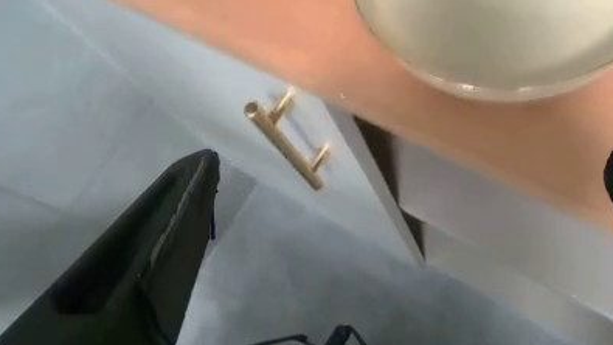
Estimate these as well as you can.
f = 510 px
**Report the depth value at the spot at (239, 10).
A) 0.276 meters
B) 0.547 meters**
A

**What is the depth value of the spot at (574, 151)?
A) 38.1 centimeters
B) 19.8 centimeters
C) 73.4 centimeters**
B

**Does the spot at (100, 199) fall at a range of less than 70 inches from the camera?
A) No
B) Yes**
B

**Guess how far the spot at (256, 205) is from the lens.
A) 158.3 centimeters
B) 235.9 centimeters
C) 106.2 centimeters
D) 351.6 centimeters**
C

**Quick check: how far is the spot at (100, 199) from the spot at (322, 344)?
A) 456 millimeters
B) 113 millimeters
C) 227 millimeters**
A

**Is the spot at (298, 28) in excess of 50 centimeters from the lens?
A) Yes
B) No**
B

